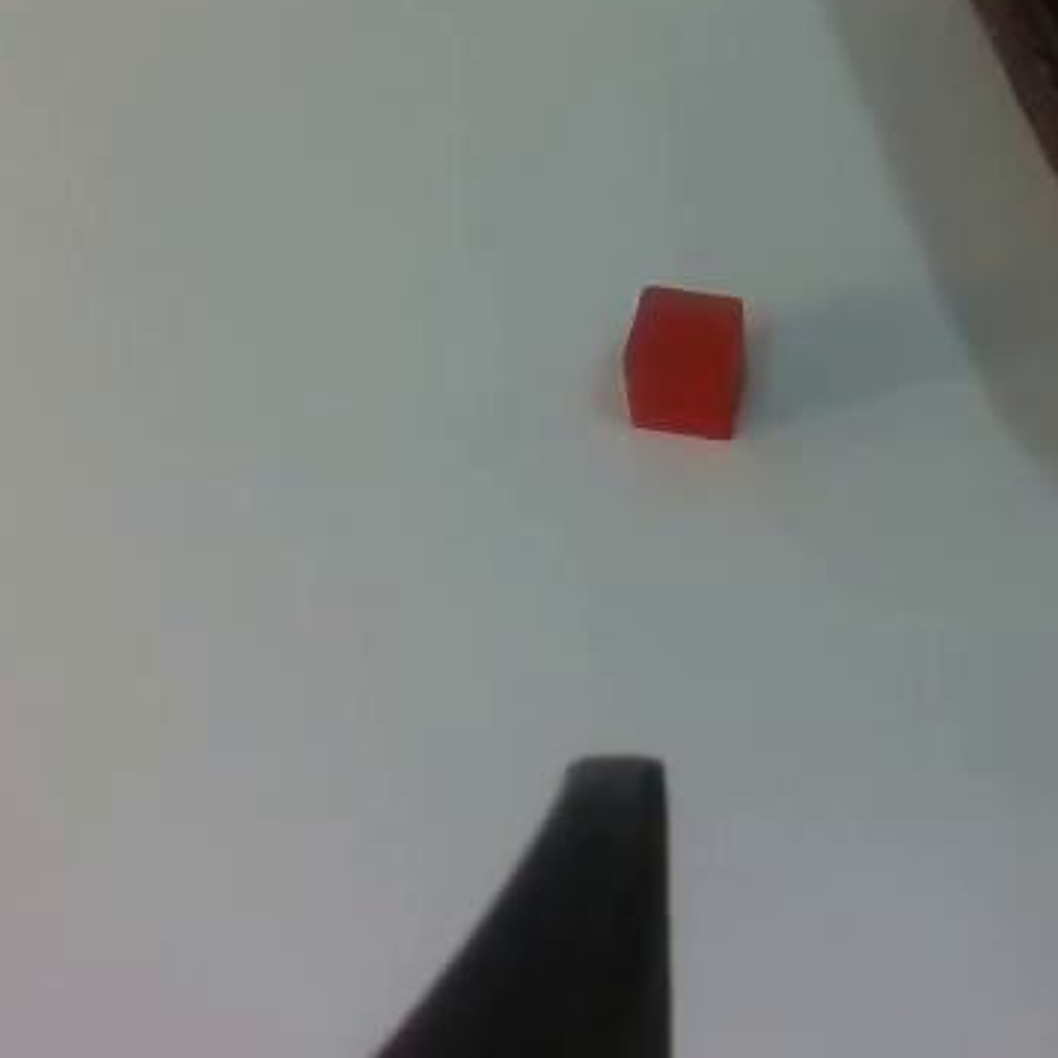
What depth does the camera see the red block at?
Roughly 479 millimeters from the viewpoint.
Give me the width of the red block, please.
Something like 31 millimeters.
